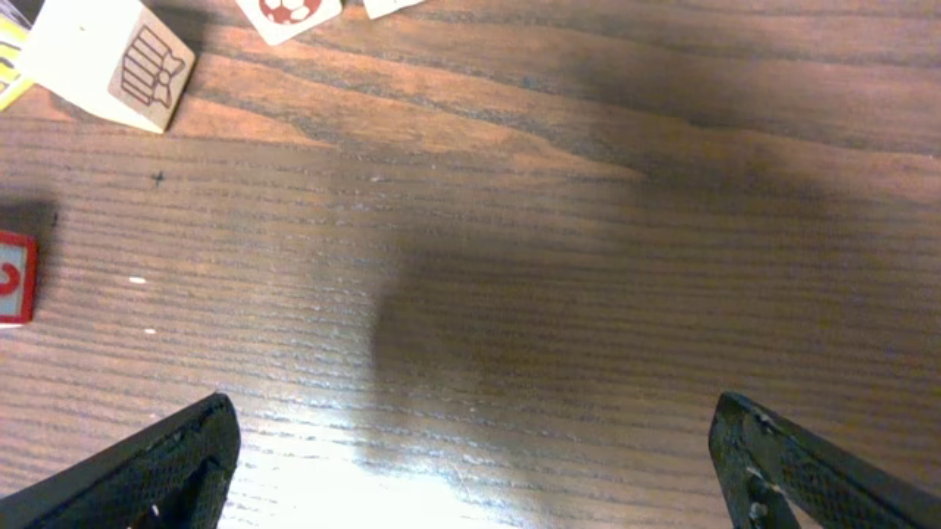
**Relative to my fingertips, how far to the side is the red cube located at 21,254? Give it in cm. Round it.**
left by 14 centimeters

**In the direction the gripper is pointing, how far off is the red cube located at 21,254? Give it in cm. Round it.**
7 centimeters

